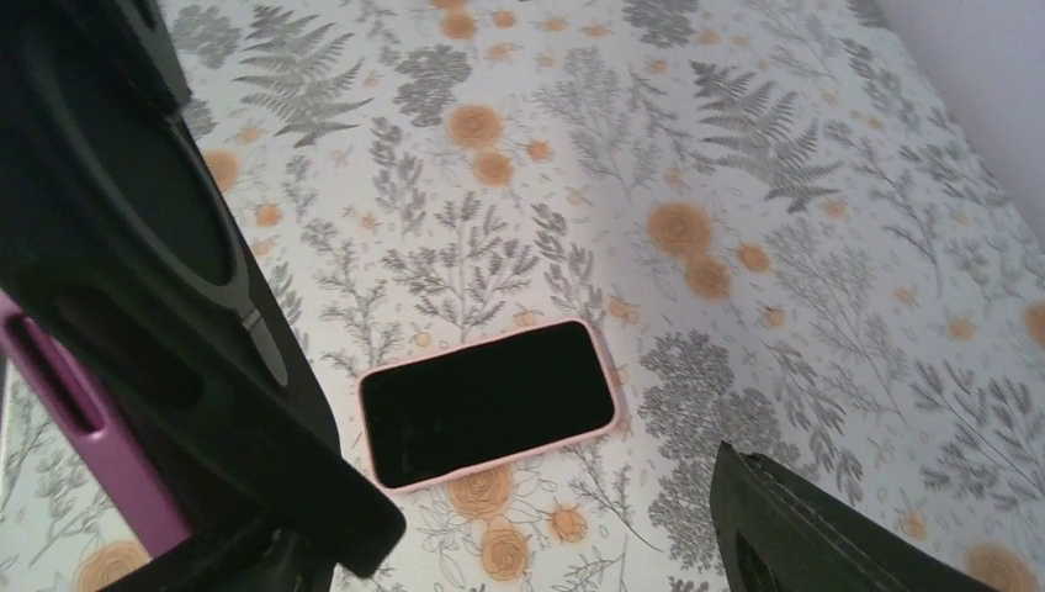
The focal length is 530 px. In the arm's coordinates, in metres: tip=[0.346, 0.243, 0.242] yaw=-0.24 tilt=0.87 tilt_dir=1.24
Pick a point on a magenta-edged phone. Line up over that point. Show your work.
Magenta-edged phone: at (74, 397)
Going straight down, the gripper lands at: (500, 522)
Offset right in the image ≈ -0.061 m
Offset up in the image ≈ 0.008 m
Image right, in the arm's axes = (cos(yaw), sin(yaw)) = (cos(-0.24), sin(-0.24)) = (0.971, -0.238)
Image up, in the arm's axes = (-sin(yaw), cos(yaw)) = (0.238, 0.971)
Move = offset right · image right + offset up · image up = -0.061 · (0.971, -0.238) + 0.008 · (0.238, 0.971) = (-0.057, 0.022) m
New position = tip + move = (0.346, 0.243) + (-0.057, 0.022) = (0.289, 0.265) m
Length of the move = √((-0.057)² + 0.022²) = 0.061 m
Lined up before the move (within 0.02 m)? 0.061 ≥ 0.02, so no
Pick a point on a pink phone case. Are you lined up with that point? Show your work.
Pink phone case: at (481, 468)
Going straight down, the gripper lands at: (500, 522)
Offset right in the image ≈ -0.012 m
Offset up in the image ≈ 0.029 m
Image right, in the arm's axes = (cos(yaw), sin(yaw)) = (cos(-0.24), sin(-0.24)) = (0.971, -0.238)
Image up, in the arm's axes = (-sin(yaw), cos(yaw)) = (0.238, 0.971)
Move = offset right · image right + offset up · image up = -0.012 · (0.971, -0.238) + 0.029 · (0.238, 0.971) = (-0.005, 0.031) m
New position = tip + move = (0.346, 0.243) + (-0.005, 0.031) = (0.341, 0.274) m
Length of the move = √((-0.005)² + 0.031²) = 0.031 m
Lined up (within 0.02 m)? 0.031 ≥ 0.02, so no
